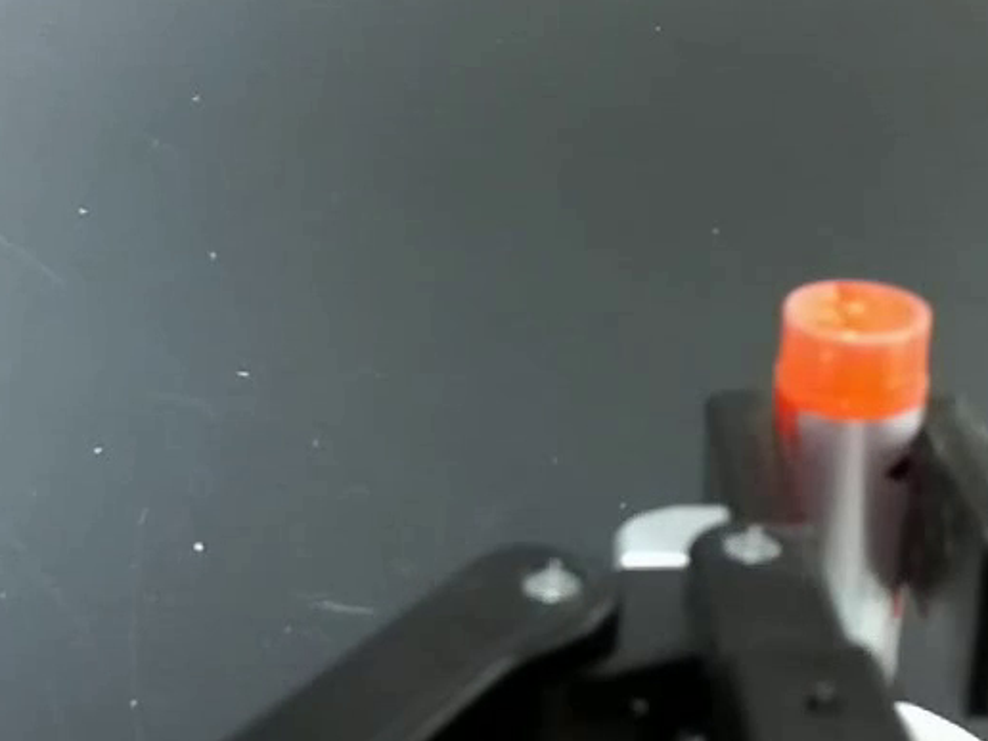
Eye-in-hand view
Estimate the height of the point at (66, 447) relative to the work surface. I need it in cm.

0.0

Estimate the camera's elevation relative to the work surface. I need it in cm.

28.2

